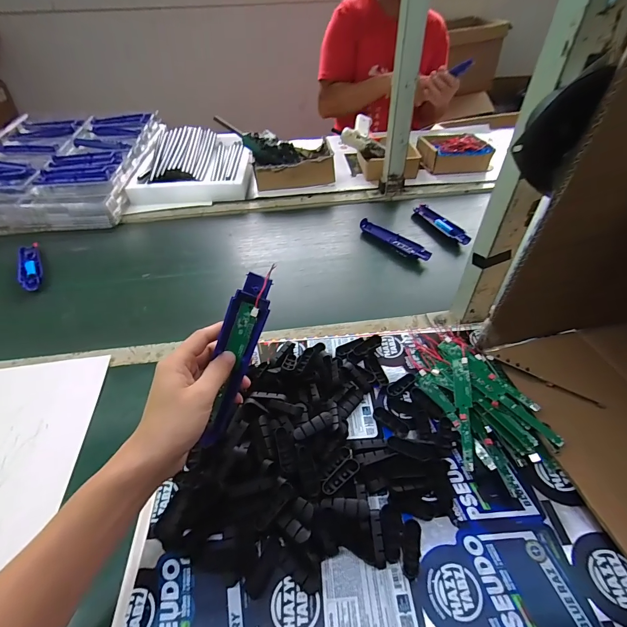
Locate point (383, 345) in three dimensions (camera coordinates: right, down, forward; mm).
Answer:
(105, 48, 520)

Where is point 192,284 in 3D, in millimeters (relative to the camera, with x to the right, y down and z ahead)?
(-232, -56, 668)

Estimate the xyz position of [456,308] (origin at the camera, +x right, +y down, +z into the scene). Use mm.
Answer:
(227, -8, 551)

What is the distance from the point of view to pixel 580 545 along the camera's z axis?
1.086ft

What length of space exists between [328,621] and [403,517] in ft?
0.37

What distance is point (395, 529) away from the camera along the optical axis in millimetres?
345

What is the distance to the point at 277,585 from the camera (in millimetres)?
320

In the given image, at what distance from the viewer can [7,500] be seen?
392mm

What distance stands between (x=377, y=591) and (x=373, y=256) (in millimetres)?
547

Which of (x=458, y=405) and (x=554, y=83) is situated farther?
(x=458, y=405)

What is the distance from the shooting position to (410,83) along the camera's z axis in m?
0.72

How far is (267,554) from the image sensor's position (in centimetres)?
33.6

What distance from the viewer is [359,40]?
1166mm

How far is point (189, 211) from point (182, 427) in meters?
0.70

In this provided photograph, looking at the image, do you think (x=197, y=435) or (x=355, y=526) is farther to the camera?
(x=355, y=526)

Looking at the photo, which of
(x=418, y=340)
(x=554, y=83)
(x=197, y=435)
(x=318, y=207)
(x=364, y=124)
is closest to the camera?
(x=197, y=435)

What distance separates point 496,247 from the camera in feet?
1.48

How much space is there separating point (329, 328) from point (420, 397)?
181 millimetres

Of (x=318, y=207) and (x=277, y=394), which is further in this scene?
(x=318, y=207)

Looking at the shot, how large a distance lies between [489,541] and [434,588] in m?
0.07

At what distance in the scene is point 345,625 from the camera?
0.30 metres

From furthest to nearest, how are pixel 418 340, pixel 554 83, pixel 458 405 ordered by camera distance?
1. pixel 418 340
2. pixel 458 405
3. pixel 554 83

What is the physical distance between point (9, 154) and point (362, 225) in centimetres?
101.5
